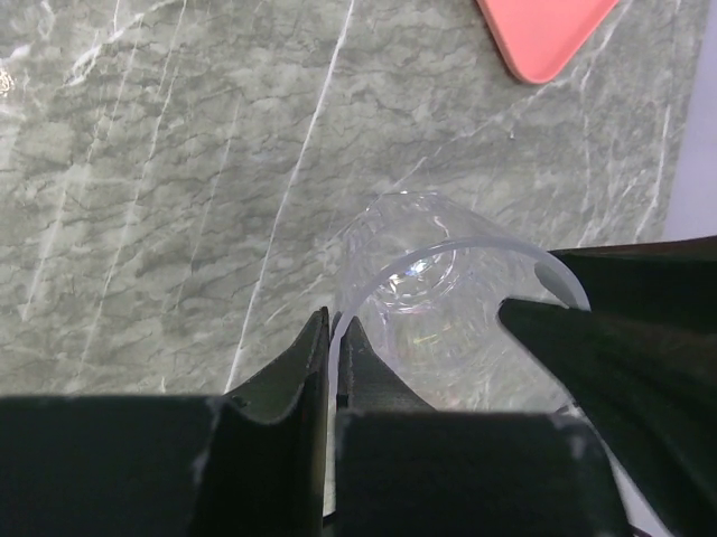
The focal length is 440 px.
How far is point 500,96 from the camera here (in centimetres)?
31.5

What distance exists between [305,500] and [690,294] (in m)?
0.113

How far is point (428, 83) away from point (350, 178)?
0.082 m

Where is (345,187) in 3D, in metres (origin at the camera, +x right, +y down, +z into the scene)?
(-0.007, -0.052, 0.271)

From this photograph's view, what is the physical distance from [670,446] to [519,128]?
278 millimetres

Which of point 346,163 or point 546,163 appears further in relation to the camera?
point 546,163

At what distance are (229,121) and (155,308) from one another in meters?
0.106

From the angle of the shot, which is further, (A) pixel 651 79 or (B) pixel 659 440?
(A) pixel 651 79

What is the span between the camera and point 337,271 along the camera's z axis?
11.17 inches

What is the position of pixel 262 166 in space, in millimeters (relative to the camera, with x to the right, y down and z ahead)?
(-52, -58, 242)

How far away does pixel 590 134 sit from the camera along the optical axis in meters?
0.377

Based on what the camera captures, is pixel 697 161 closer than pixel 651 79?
No

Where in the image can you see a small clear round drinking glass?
(437, 280)

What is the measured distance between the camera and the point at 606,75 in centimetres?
36.8

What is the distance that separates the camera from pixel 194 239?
9.20 inches

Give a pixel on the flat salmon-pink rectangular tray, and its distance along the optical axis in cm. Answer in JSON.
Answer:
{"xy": [543, 28], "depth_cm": 31.4}

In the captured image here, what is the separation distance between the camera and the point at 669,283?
0.391 feet

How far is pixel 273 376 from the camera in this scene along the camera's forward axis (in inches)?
3.54

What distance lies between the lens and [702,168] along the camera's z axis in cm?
46.4
